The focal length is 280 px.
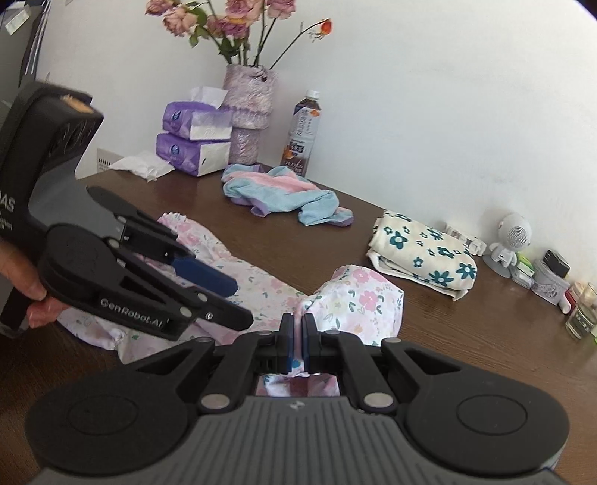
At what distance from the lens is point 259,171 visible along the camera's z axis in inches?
22.50

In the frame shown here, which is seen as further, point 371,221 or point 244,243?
point 371,221

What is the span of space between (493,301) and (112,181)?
73.0 cm

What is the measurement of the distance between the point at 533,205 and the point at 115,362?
0.779 metres

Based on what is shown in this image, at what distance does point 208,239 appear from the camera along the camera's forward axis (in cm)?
32.6

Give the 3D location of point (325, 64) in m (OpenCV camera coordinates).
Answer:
(0.063, -0.437, 0.542)

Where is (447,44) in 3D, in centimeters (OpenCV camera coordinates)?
(32.3, -45.0, 41.3)

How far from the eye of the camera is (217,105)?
472 millimetres

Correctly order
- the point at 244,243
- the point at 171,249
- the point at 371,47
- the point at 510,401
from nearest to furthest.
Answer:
the point at 510,401 < the point at 171,249 < the point at 244,243 < the point at 371,47

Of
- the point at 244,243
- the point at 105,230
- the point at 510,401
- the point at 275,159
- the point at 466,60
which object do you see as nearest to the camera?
the point at 510,401

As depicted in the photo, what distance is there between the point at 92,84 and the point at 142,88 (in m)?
0.484

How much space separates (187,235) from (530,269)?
2.226 feet

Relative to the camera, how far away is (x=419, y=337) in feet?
0.942

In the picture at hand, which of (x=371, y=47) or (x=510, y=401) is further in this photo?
(x=371, y=47)

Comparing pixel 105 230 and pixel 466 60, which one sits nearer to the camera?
pixel 105 230

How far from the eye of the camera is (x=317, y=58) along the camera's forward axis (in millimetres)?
541

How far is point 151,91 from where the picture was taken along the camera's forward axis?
30.31 inches

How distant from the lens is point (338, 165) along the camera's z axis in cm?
63.9

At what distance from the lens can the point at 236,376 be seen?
0.066 metres

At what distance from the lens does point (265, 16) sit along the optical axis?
41.5cm

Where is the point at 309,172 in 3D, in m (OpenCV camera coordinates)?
(0.027, -0.197, 0.673)

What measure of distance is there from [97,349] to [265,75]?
0.591 m

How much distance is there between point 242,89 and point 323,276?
17.96 inches
